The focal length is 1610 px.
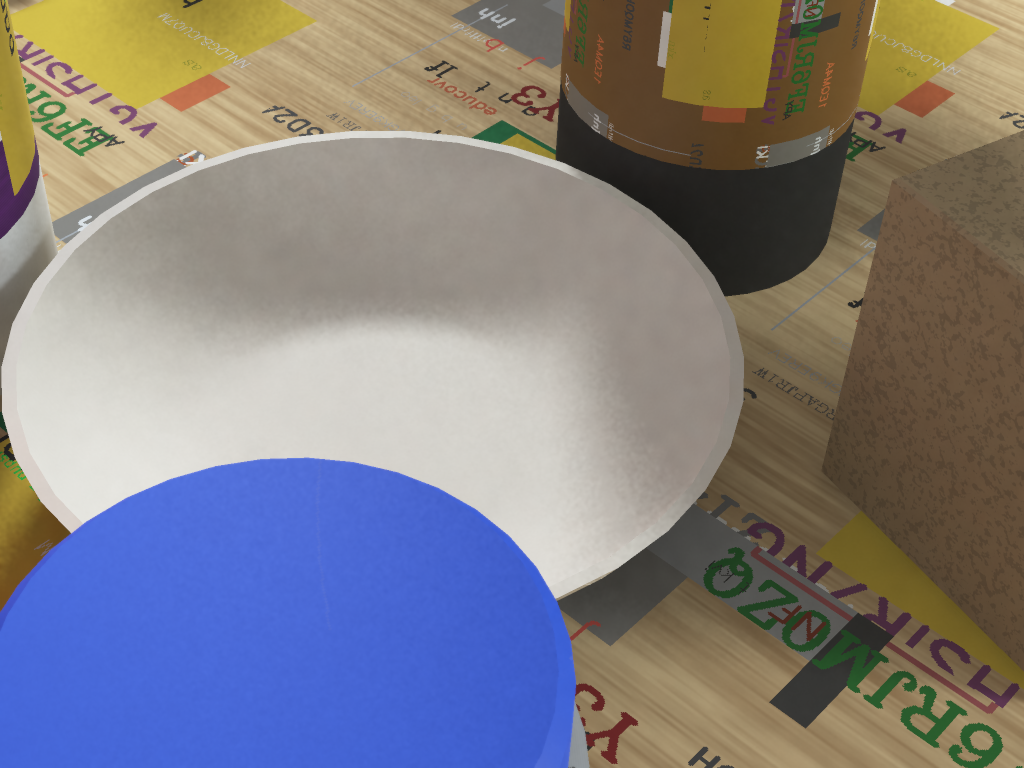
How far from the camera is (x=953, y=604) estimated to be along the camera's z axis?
0.34 m

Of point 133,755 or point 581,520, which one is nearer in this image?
point 133,755

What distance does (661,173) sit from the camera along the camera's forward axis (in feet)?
1.28

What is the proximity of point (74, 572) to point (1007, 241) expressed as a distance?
0.621 ft

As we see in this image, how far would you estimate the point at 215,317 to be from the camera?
38.7 centimetres

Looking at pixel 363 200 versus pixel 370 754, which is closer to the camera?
pixel 370 754

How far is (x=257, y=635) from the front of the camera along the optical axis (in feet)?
0.58

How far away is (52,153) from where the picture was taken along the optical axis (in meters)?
0.45

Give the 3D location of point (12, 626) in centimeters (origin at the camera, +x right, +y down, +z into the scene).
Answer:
(-5.4, 2.6, 17.6)

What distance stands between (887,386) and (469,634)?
0.595 ft

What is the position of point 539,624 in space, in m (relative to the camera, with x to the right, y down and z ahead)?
(0.003, 0.027, 0.179)

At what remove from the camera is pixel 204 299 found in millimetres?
388

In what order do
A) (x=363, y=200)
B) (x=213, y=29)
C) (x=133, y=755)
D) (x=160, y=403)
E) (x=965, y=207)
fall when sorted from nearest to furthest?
(x=133, y=755), (x=965, y=207), (x=160, y=403), (x=363, y=200), (x=213, y=29)

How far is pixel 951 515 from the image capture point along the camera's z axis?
1.091 ft

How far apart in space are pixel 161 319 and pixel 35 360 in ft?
0.13

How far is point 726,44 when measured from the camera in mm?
362

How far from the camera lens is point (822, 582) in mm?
346

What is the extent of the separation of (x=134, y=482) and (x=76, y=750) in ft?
0.60

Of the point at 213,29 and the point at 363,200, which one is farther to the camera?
the point at 213,29

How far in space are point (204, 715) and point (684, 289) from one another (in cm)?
22.3

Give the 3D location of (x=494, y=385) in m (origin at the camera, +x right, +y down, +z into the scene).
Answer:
(-0.004, 0.000, 0.381)

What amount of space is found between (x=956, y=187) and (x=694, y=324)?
0.07 meters

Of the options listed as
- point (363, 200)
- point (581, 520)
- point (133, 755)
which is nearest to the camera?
point (133, 755)
